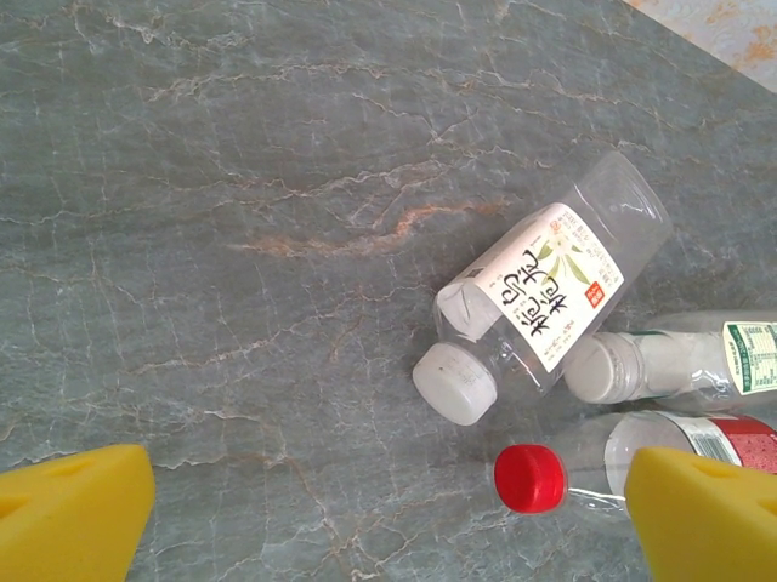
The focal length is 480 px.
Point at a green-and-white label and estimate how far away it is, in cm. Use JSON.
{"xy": [748, 340], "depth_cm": 28.2}
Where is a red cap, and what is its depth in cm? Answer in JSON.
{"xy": [529, 478], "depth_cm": 22.0}
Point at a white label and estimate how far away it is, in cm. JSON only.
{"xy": [554, 278], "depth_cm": 24.6}
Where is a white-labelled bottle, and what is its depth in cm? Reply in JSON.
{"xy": [589, 243], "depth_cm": 26.1}
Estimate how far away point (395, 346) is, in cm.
25.6
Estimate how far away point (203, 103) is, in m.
0.241
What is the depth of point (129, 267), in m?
0.210
